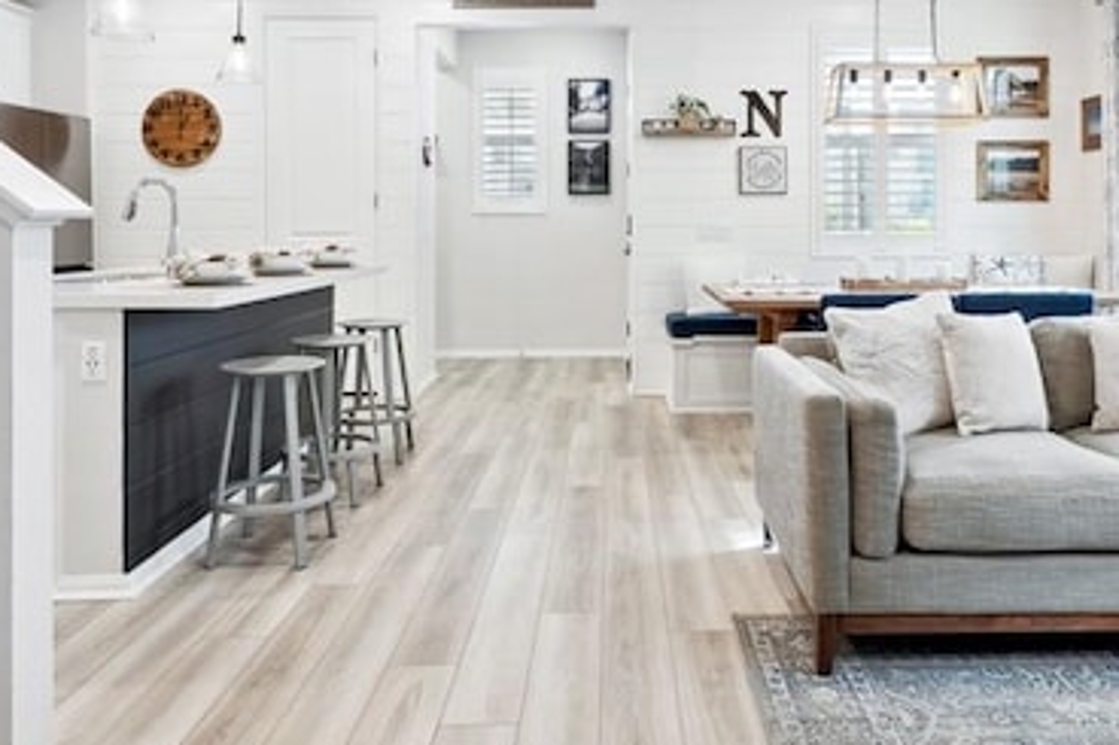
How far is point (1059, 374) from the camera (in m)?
3.20
